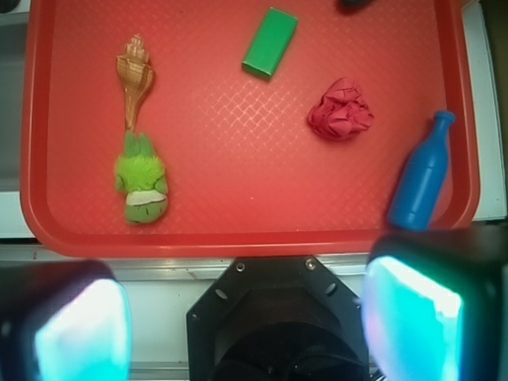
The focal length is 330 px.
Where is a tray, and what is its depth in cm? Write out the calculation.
Pixel: (49, 103)
Endpoints: (24, 98), (470, 90)
Size in the image = sqrt((470 - 24)**2 + (98 - 90)**2) = 446 px
Actual size ~ 41.3 cm
Depth = focal length * actual size / size in the image = 330 * 41.3 / 446 = 30.6 cm
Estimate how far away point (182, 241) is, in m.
0.286
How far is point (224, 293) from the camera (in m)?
0.278
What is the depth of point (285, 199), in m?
0.299
